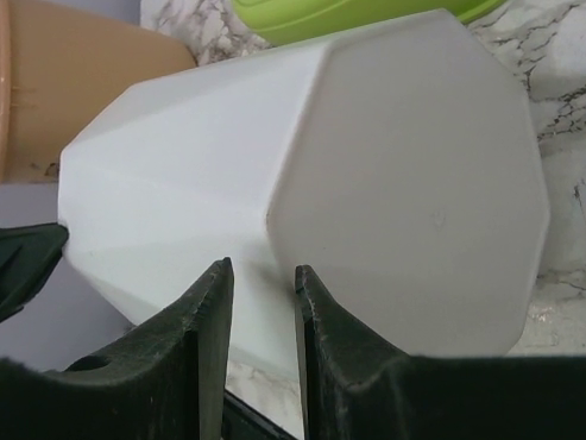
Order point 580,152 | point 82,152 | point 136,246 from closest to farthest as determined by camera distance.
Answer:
point 136,246
point 580,152
point 82,152

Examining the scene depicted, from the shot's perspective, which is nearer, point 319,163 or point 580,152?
point 319,163

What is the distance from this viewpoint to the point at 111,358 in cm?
7.5

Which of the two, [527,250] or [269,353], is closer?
[269,353]

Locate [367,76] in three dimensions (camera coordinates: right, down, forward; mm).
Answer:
(26, -51, 165)

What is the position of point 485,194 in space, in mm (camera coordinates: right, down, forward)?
(82, -11, 199)

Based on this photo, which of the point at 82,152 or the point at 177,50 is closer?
the point at 82,152

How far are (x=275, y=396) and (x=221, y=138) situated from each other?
14.85 inches

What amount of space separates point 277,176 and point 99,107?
1.461ft

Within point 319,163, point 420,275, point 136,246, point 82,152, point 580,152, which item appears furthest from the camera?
point 82,152

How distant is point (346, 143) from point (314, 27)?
0.242m

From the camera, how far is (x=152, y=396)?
0.063m

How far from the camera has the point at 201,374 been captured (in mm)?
96

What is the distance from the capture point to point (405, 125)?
17.4 centimetres

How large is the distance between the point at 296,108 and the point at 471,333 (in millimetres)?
118

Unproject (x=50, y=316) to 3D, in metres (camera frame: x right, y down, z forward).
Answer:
(-0.417, 0.166, 0.786)

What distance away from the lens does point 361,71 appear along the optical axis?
0.164 metres

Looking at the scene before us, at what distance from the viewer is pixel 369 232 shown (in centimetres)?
16.5

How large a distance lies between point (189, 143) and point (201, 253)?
0.172ft

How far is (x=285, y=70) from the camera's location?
0.562 ft

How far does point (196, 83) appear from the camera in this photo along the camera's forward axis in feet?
0.786

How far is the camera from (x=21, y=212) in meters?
0.747

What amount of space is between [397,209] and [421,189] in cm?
1.5
